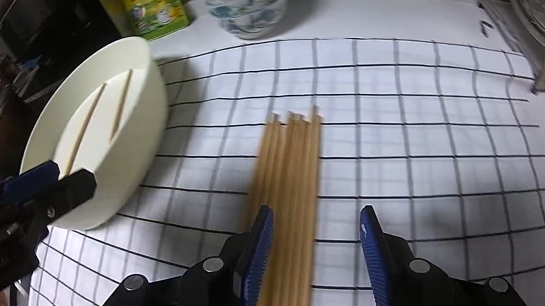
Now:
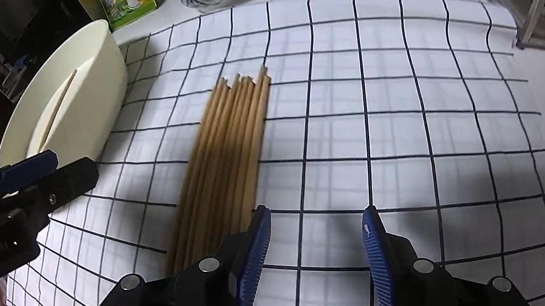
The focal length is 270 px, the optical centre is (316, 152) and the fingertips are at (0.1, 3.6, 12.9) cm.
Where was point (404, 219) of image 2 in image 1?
[438, 248]
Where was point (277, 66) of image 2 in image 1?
[327, 105]
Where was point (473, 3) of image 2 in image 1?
[497, 52]
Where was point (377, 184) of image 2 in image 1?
[418, 219]
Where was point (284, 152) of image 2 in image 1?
[339, 189]
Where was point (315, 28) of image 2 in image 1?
[360, 70]
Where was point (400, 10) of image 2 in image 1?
[435, 59]
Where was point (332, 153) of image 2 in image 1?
[381, 191]
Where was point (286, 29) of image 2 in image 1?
[332, 68]
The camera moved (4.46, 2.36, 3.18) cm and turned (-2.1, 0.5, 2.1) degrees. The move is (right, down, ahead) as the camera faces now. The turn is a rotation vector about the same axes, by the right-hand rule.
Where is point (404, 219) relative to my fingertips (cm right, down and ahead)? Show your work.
Same point in image 1: (438, 248)
Lens distortion: too large to triangulate
Estimated depth: about 17.0 cm
Right of the camera: about 5.9 cm
Down from the camera: about 4.5 cm
From the fingertips = (right, down, depth) - fingertips = (5.9, 4.5, 17.0) - (0.1, 3.6, 12.9) = (5.8, 0.9, 4.1) cm
Between the fingers? no
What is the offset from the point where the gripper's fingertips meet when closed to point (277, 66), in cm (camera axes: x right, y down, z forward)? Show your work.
Same point in image 1: (327, 105)
Lens distortion: small
Corrected for the turn = (327, 105) rotated by (2.1, -0.5, -2.1) degrees = (323, 94)
Parallax in x = 323 - 277 = 46 px
Pixels from centre = 323 - 316 = 7 px
Depth = (focal length * move right - pixels from centre * move ahead) / parallax = (270 * 4.46 - 7 * 3.18) / 46 = (1204.2 - 22.26) / 46 = 1181.94 / 46 = 25.7 cm
Right of the camera: about -3.8 cm
Down from the camera: about -8.6 cm
From the fingertips = (right, down, depth) - fingertips = (-3.8, -8.6, 25.7) - (0.1, 3.6, 12.9) = (-3.9, -12.2, 12.8) cm
Between the fingers? no
